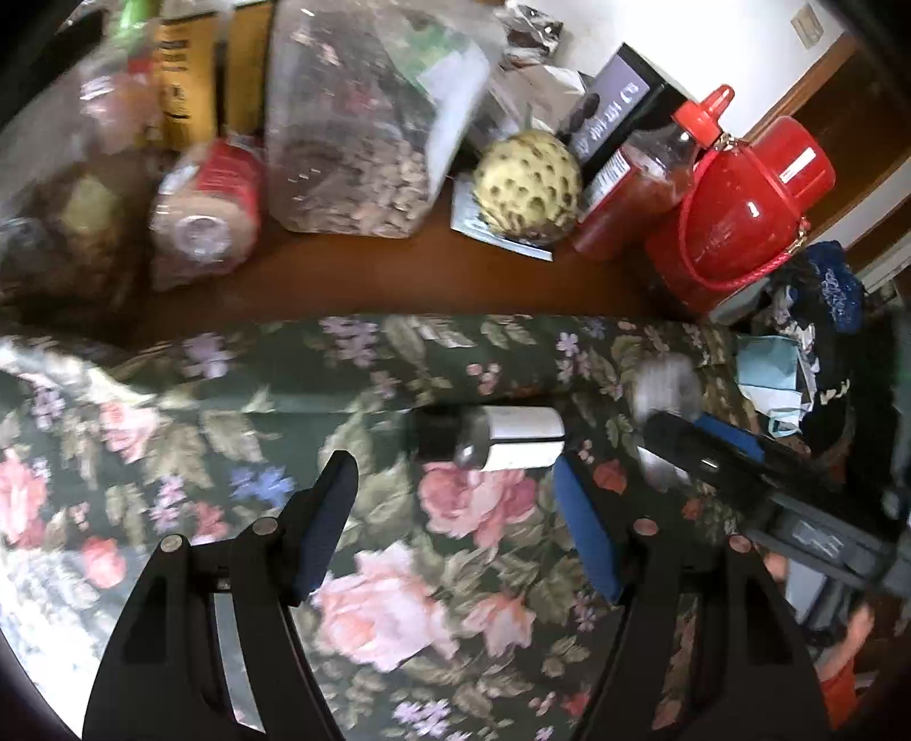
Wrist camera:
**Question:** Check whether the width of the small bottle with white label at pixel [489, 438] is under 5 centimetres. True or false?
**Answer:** true

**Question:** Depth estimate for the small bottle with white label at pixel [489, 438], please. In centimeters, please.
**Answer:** 13.2

